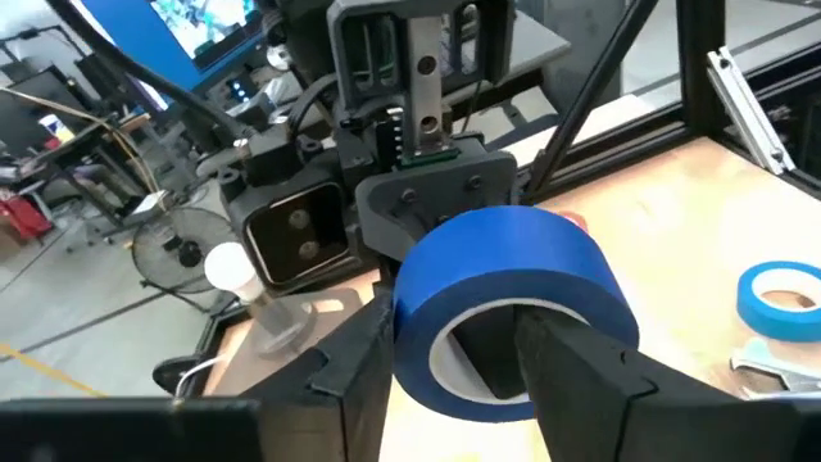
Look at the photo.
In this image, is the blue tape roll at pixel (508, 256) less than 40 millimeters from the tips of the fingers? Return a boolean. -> True
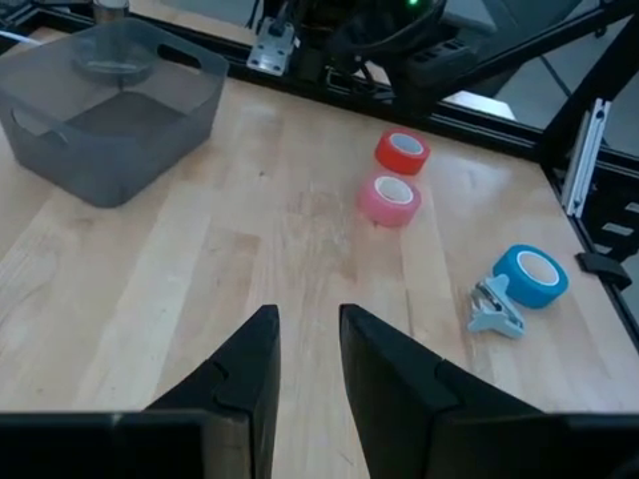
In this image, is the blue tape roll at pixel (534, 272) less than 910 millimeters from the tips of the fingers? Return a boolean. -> True
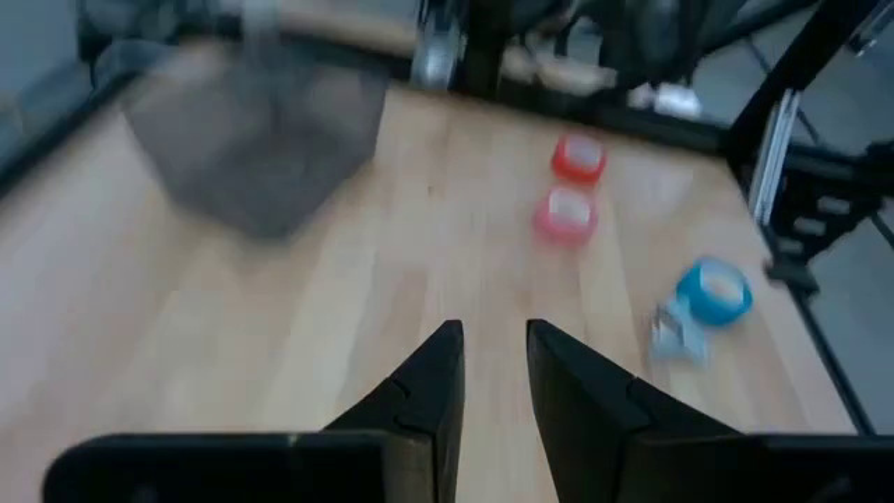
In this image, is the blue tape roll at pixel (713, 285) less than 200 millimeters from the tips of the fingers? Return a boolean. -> False
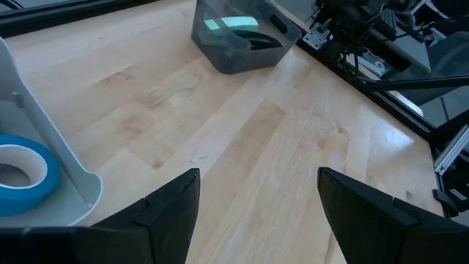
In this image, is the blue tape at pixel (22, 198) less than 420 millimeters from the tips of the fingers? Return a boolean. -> True
